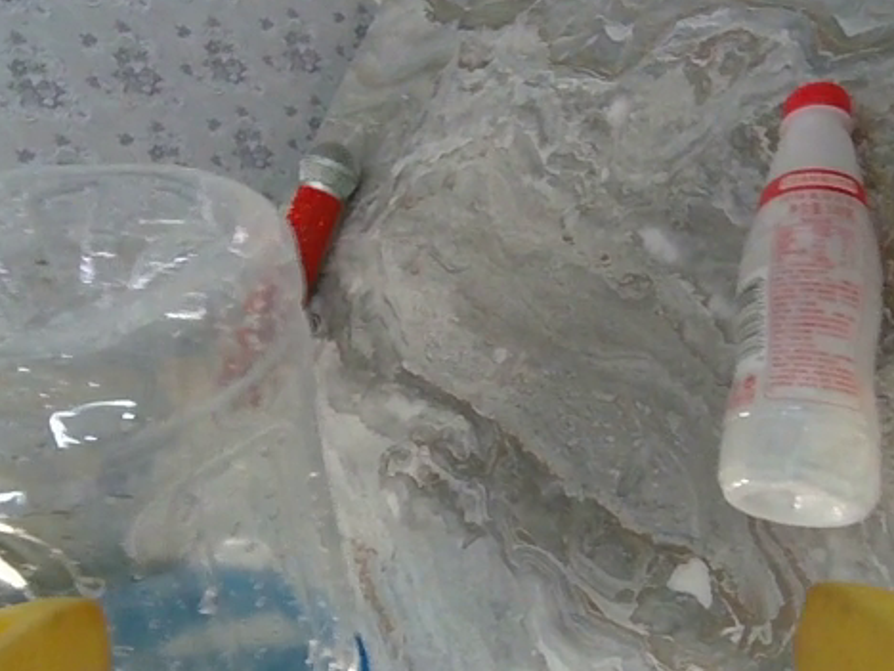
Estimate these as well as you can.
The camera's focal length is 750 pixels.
Say whether the arm needs to shift left or right to align with the red-capped white-labelled bottle. Use a full sentence. The red-capped white-labelled bottle is positioned to the gripper's right.
Would moving the gripper 50 cm in its pointing direction leave it still before the red-capped white-labelled bottle? no
